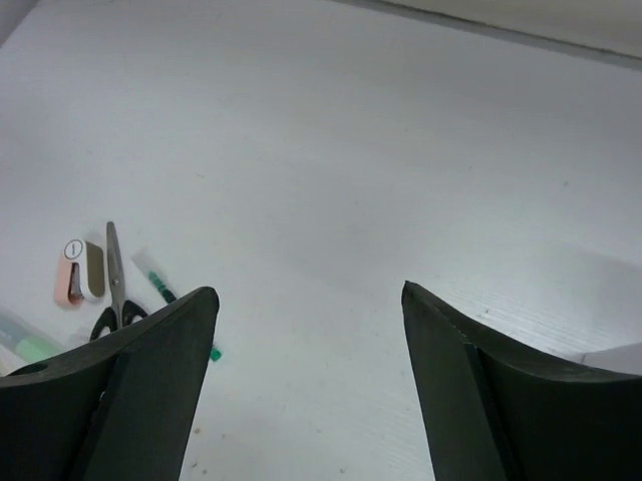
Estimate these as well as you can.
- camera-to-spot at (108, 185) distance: 44.2 centimetres.
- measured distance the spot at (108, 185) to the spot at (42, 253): 10.0 centimetres.
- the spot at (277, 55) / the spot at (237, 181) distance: 17.0 centimetres.
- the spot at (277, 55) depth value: 46.9 centimetres.
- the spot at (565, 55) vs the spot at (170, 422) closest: The spot at (170, 422).
